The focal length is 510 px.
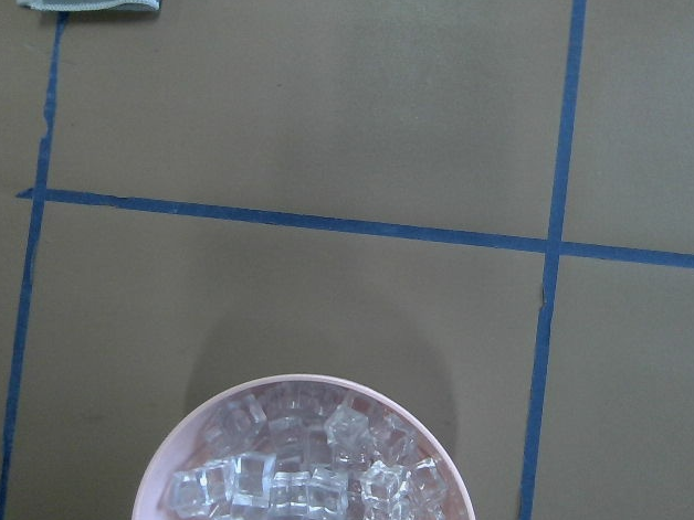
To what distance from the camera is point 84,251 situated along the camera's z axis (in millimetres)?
406

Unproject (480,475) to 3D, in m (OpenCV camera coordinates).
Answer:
(0.098, 0.159, 0.378)

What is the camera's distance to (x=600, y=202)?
37.6 cm

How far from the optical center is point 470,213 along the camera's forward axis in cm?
38.3

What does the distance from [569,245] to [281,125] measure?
9.28 inches

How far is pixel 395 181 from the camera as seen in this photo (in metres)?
0.388

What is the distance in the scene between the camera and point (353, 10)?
0.393 metres

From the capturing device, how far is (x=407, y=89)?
15.29 inches

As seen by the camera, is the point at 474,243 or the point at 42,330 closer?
the point at 474,243

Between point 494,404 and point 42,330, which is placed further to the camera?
point 42,330

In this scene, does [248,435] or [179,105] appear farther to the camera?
[179,105]

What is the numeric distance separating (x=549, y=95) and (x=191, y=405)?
0.360m

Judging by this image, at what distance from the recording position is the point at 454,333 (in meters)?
0.382

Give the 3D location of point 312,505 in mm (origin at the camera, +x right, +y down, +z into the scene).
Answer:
(-22, 154, 321)

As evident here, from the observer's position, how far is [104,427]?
401 millimetres

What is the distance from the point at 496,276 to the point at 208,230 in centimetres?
22.3

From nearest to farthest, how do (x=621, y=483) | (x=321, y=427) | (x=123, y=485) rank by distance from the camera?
(x=321, y=427)
(x=621, y=483)
(x=123, y=485)

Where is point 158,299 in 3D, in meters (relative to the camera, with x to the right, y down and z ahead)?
(-0.147, 0.031, 0.401)

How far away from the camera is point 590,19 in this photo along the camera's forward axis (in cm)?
37.9

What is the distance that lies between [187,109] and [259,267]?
13.7cm

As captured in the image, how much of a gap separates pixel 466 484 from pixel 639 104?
30.8 centimetres

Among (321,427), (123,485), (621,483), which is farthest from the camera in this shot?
(123,485)

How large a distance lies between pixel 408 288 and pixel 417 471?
0.128 m
